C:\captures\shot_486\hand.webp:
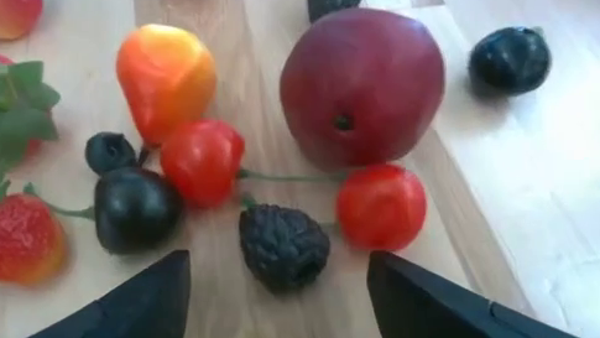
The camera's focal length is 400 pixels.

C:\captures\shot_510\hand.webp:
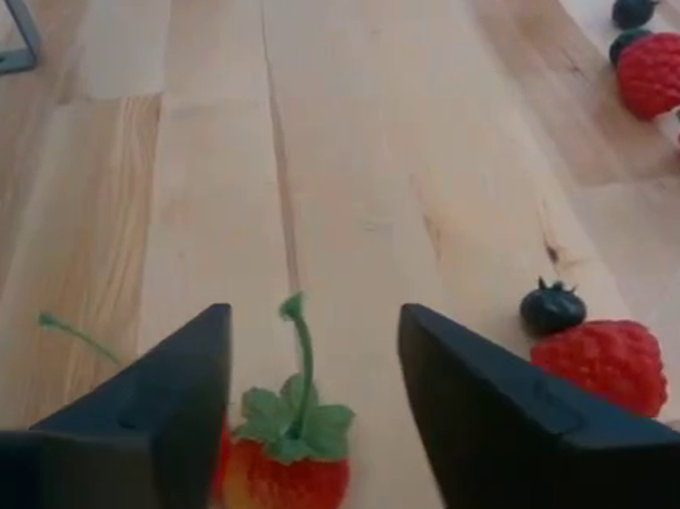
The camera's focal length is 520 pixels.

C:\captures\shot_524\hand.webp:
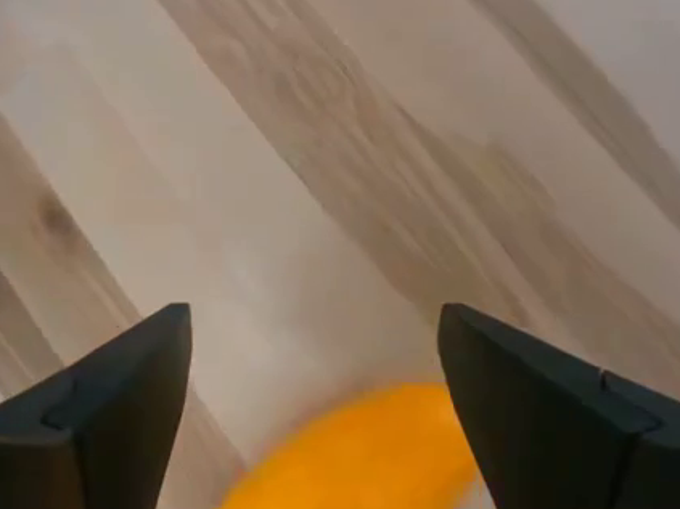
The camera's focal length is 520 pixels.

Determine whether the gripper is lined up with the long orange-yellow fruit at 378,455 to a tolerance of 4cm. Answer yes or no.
No.
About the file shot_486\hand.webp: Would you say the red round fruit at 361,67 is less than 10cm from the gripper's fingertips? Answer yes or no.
Yes.
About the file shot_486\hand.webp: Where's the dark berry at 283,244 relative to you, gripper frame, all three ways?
0.1cm to the left, 0.7cm up and 0.1cm back to reach the dark berry at 283,244.
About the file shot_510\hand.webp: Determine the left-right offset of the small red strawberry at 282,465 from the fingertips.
0.9cm to the left, more or less.
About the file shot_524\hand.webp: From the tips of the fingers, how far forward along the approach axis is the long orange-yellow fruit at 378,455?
2.6cm forward.
